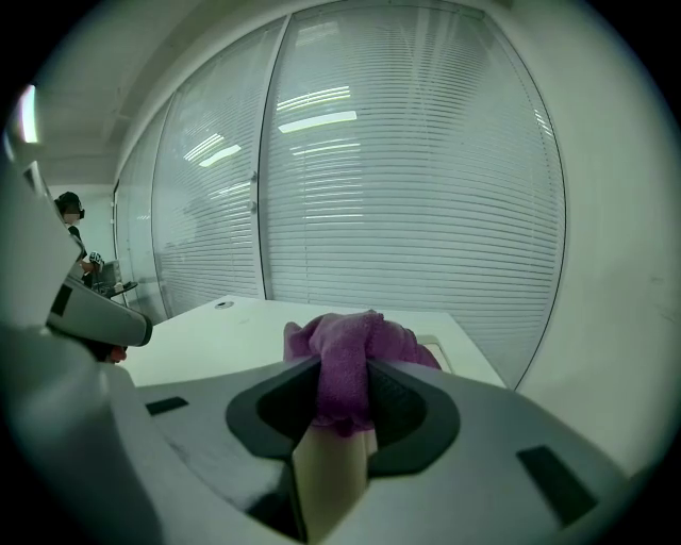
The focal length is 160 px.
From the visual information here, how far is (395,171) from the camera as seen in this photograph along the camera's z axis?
0.41m

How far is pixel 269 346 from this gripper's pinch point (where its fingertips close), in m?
0.28

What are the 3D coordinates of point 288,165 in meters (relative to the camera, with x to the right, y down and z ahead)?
(-0.174, -0.362, 0.467)

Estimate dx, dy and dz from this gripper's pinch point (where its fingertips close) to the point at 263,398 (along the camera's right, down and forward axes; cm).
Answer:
(-2.5, -0.1, -5.4)

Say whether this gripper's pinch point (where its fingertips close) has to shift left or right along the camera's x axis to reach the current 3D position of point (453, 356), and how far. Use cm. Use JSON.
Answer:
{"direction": "right", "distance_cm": 23.9}

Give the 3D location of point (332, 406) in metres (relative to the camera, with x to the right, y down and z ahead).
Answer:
(-0.005, 0.086, 0.086)

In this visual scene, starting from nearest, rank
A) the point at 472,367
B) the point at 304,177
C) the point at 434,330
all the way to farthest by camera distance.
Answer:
1. the point at 472,367
2. the point at 434,330
3. the point at 304,177

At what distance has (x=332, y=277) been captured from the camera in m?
0.52

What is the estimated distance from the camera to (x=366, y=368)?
0.10 m

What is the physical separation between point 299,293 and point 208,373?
378mm

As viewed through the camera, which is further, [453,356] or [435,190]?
[435,190]

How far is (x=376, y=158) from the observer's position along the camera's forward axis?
0.41 metres

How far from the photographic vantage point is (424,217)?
0.42 m

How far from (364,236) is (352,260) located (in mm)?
80

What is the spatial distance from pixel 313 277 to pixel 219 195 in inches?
20.88

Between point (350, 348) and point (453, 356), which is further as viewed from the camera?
point (453, 356)

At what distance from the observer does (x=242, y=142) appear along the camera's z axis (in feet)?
1.53

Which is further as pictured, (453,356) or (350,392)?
(453,356)

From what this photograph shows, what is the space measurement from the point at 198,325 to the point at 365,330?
509mm

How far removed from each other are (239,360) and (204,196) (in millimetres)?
725

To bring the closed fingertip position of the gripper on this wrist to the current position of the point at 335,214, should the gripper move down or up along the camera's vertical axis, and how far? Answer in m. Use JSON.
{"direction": "up", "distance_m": 0.233}

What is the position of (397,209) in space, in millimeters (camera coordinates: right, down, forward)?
(163, -184, 430)

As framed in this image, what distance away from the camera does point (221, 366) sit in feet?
0.79

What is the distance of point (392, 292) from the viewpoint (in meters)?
0.49

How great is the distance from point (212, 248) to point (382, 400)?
0.81m

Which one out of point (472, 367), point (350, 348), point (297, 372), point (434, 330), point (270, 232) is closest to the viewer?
point (297, 372)

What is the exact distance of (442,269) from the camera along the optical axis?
0.44 meters
